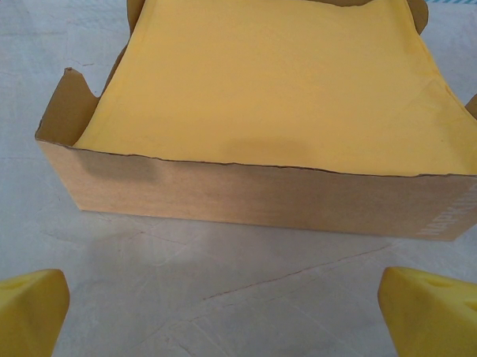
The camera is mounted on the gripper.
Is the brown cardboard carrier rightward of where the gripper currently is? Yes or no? yes
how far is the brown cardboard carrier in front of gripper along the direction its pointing approx. 4.8 cm
